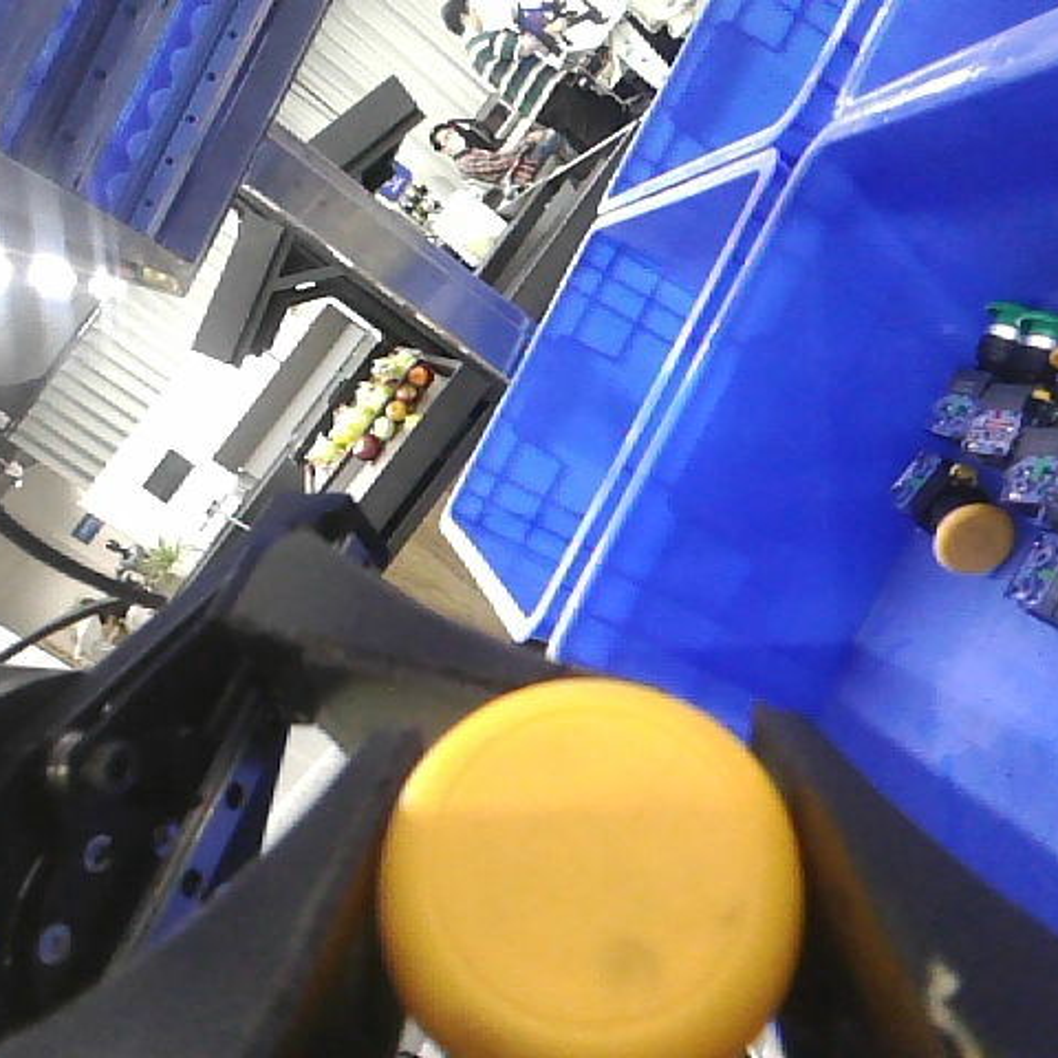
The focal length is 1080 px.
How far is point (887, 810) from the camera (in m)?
0.091
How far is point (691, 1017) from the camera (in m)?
0.086
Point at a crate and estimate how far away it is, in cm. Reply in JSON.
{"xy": [644, 285], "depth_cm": 98.4}
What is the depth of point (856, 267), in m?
0.578
